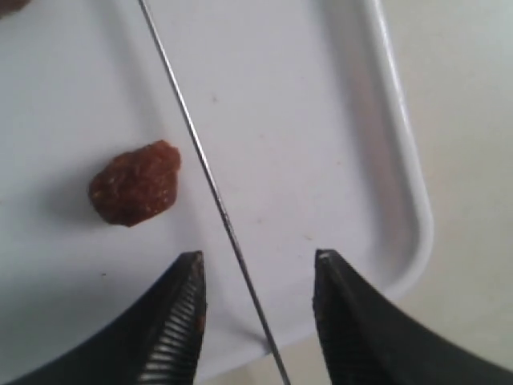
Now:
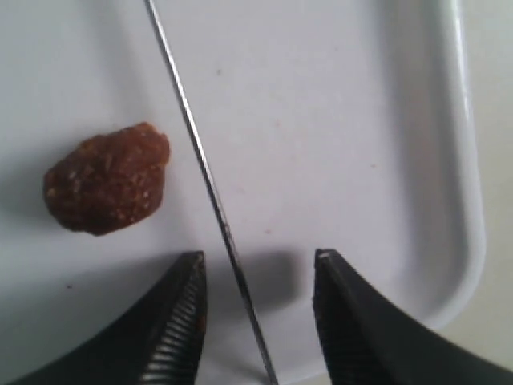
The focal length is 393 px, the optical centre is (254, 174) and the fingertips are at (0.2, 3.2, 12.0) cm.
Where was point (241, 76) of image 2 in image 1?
[232, 99]
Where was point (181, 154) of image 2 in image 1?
[189, 162]
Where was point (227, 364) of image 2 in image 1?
[232, 331]
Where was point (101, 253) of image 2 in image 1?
[132, 242]
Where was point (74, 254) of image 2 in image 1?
[110, 245]
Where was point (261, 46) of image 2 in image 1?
[246, 75]
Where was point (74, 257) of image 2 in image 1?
[110, 248]
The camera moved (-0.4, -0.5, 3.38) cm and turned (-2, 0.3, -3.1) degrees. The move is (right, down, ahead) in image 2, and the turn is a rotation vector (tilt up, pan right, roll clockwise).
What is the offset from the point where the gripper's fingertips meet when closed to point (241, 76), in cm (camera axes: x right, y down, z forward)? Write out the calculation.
In image 1: (232, 99)
Lens distortion: small
With the camera's turn undone = (232, 99) rotated by (2, -0.3, 3.1) degrees = (234, 84)
Shift in y = 84 − 76 = 8 px, too small to triangulate
Depth by eye ≈ 10.7 cm
Right of the camera = (x − centre x) × depth ÷ focal length = (241 − 254) × 10.7 ÷ 393 = -0.4 cm
Down from the camera = (y − centre y) × depth ÷ focal length = (76 − 174) × 10.7 ÷ 393 = -2.7 cm
Offset = (right, down, depth) − fingertips = (-0.4, -2.7, 10.7) − (0.2, 3.2, 12.0) = (-0.6, -5.9, -1.3) cm
Between the fingers? no
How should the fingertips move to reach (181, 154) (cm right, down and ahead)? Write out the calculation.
In image 1: (189, 162)
Lens distortion: small
With the camera's turn undone = (189, 162) rotated by (2, -0.3, 3.1) degrees = (188, 145)
Shift in y = 145 − 154 = -9 px, too small to triangulate
Depth by eye ≈ 11.1 cm
Right of the camera = (x − centre x) × depth ÷ focal length = (181 − 254) × 11.1 ÷ 393 = -2.1 cm
Down from the camera = (y − centre y) × depth ÷ focal length = (154 − 174) × 11.1 ÷ 393 = -0.6 cm
Offset = (right, down, depth) − fingertips = (-2.1, -0.6, 11.1) − (0.2, 3.2, 12.0) = (-2.3, -3.8, -0.9) cm
Between the fingers? no
